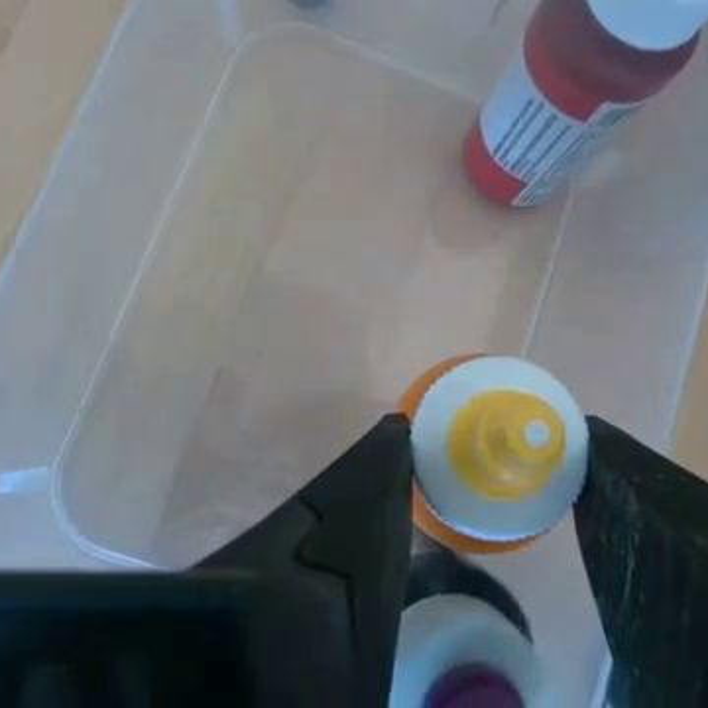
### need width of the yellow pointed cap
(in cm) Number only.
1.6

### i need the depth for the yellow pointed cap
(in cm) Number only.
8.9

